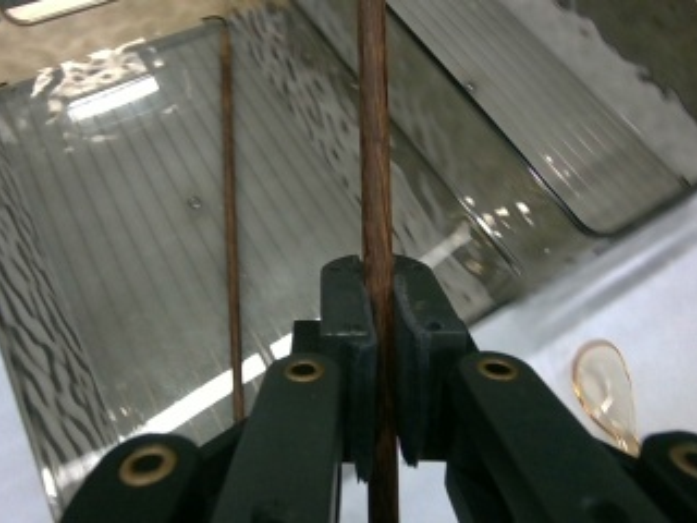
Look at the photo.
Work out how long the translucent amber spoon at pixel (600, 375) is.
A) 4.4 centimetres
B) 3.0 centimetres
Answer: A)
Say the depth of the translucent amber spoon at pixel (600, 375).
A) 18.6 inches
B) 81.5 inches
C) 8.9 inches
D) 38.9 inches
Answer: C)
